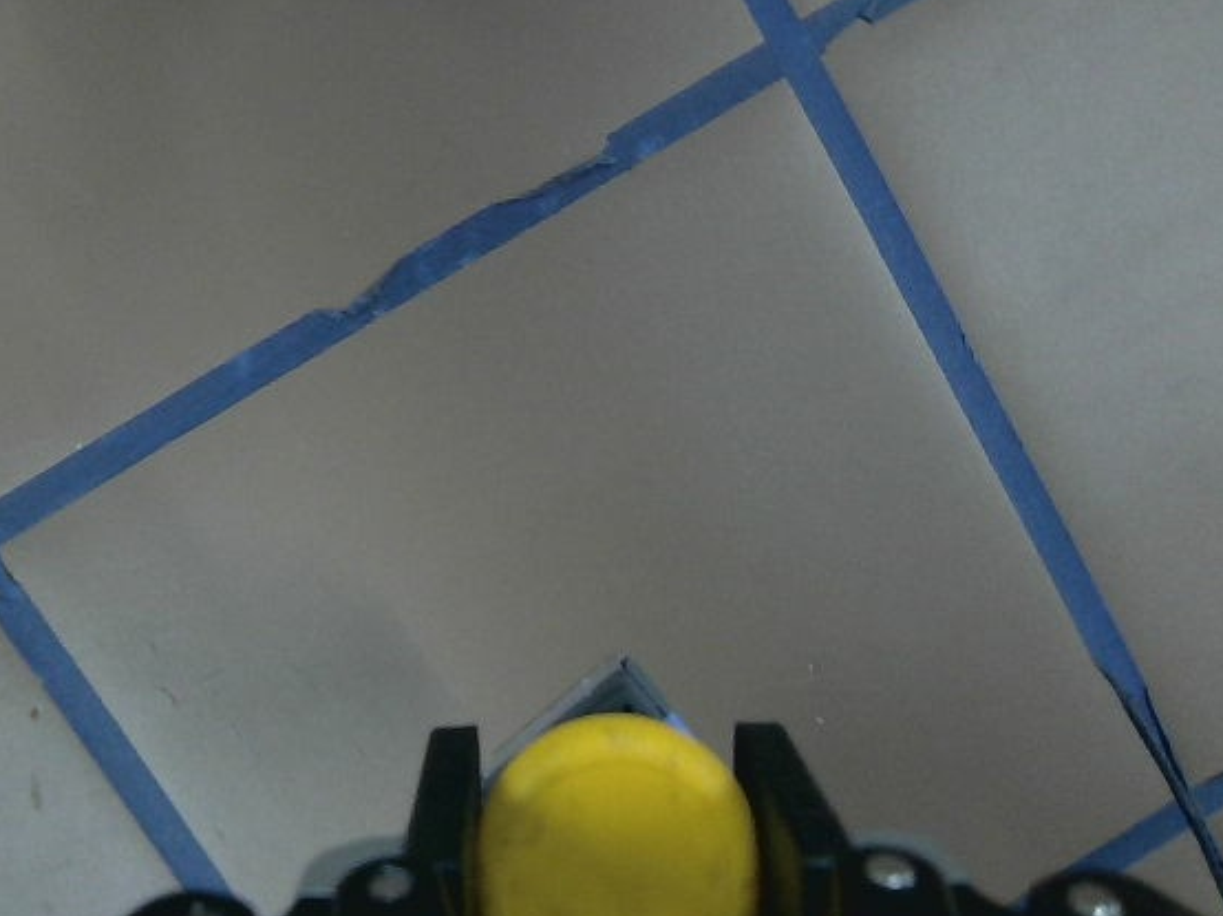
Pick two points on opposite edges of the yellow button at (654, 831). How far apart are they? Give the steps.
Physical size ~ 3.6 cm
Edges: (482, 831), (751, 831)
Apparent size = 751 - 482 = 269 px
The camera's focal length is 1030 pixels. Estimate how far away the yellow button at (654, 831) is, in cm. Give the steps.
Depth = focal length * physical size / apparent size = 1030 * 3.6 / 269 = 13.8 cm
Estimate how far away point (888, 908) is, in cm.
10.5
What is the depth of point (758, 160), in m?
0.26
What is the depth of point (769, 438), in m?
0.27
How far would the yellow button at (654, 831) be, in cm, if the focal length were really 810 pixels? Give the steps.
Depth = focal length * physical size / apparent size = 810 * 3.6 / 269 = 10.8 cm
